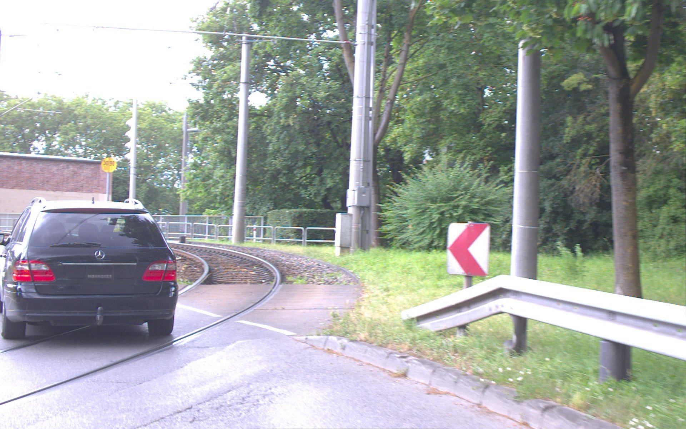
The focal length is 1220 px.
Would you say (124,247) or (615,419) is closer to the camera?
(615,419)

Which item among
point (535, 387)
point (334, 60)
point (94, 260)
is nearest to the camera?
point (535, 387)

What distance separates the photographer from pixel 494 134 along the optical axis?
43181 millimetres

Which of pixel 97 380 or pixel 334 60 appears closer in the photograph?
pixel 97 380

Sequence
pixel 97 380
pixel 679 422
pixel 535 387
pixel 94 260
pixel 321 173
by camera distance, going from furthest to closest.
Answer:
pixel 321 173 → pixel 94 260 → pixel 97 380 → pixel 535 387 → pixel 679 422

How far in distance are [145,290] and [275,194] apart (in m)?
40.1

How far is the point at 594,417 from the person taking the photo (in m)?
7.58

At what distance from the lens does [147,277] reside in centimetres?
1187

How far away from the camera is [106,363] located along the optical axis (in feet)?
36.3

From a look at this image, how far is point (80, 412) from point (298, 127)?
4116cm

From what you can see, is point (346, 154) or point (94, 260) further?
point (346, 154)

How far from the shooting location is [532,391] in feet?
27.2

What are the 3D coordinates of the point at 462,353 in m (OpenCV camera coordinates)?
(1.04, 1.22, 10.48)

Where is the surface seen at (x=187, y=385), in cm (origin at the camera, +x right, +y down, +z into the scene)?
(-123, 140, 980)

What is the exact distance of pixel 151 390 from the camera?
9389 millimetres

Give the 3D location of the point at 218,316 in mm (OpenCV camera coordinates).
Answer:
(-1558, 1349, 15610)

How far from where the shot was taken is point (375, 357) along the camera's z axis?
11.0 meters

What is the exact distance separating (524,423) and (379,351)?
3.16 m

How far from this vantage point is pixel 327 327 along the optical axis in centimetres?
1376

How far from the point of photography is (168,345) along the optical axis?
494 inches

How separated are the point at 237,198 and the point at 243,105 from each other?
15.0 feet

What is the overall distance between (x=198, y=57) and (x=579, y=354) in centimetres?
4367

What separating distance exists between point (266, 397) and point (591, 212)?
29.0 metres
